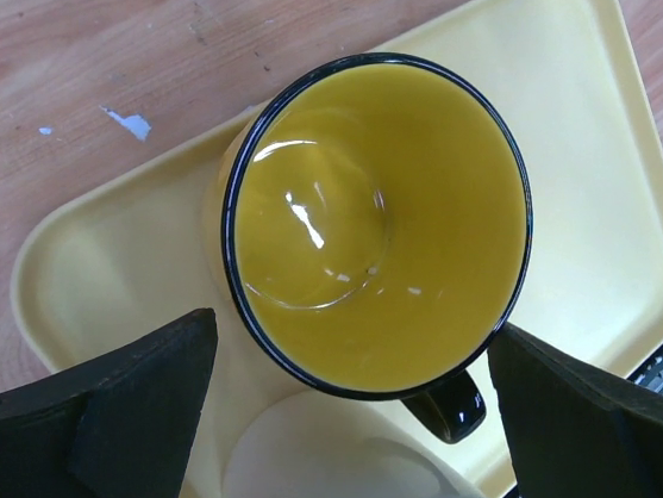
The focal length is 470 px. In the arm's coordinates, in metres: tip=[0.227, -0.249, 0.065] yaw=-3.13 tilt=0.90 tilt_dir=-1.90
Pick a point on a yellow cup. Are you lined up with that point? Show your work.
Yellow cup: at (370, 216)
Going straight down, the gripper lands at: (313, 309)
Gap right in the picture: about 0.027 m
Gap up in the picture: about 0.039 m
Picture right, in the arm's axes = (cos(yaw), sin(yaw)) = (cos(-3.13), sin(-3.13)) = (-1.000, -0.012)
Picture up, in the arm's axes = (-sin(yaw), cos(yaw)) = (0.012, -1.000)
Move = gap right * picture right + gap up * picture up = 0.027 * (-1.000, -0.012) + 0.039 * (0.012, -1.000) = (-0.027, -0.039) m
Goal = tip + move = (0.227, -0.249) + (-0.027, -0.039) = (0.200, -0.288) m
Length of the move = sqrt((-0.027)^2 + (-0.039)^2) = 0.047 m
Lined up (within 0.02 m)? 0.047 >= 0.02, so no
